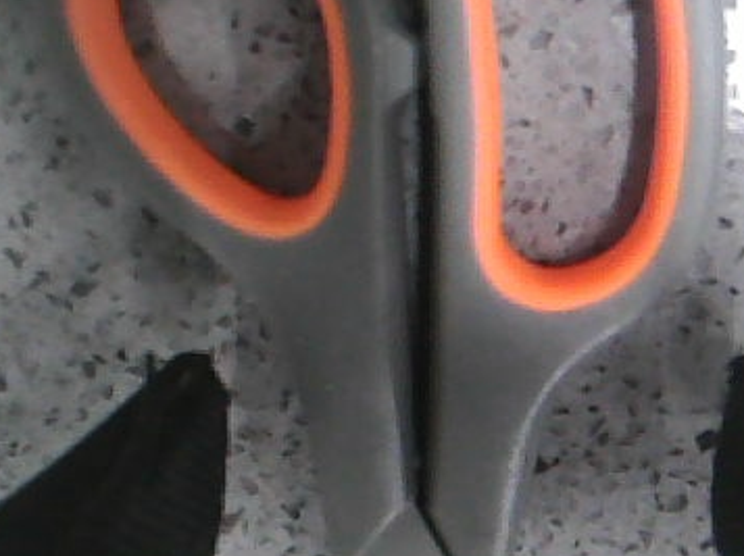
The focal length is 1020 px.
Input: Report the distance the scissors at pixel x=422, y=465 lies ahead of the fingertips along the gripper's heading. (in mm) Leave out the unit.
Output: 11
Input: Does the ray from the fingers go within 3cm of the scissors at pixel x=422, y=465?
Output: Yes.
